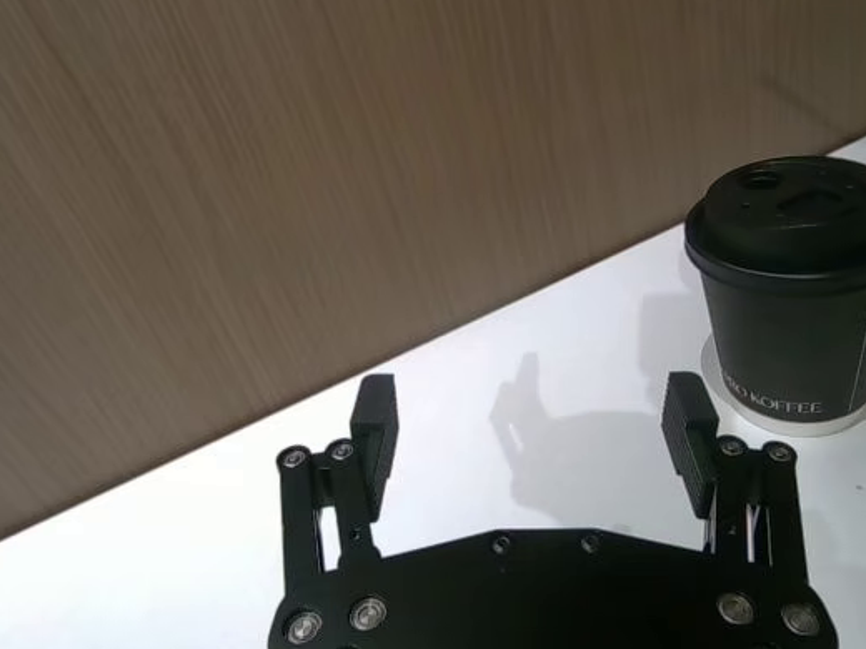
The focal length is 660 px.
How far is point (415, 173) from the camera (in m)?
0.376
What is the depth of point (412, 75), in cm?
35.3
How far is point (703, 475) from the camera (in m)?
0.139
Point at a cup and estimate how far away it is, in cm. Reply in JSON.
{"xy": [803, 243], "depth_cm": 22.5}
